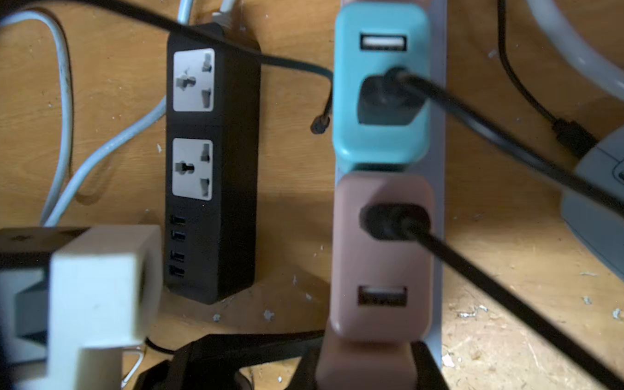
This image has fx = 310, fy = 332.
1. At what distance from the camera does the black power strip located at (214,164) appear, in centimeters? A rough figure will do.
19 centimeters
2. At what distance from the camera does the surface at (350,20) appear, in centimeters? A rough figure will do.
8 centimeters
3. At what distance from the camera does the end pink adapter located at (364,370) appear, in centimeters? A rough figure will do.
7 centimeters
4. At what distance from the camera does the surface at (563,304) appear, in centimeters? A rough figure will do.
13 centimeters
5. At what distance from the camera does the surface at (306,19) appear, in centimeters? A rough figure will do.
19 centimeters
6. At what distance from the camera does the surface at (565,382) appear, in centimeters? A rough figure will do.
13 centimeters
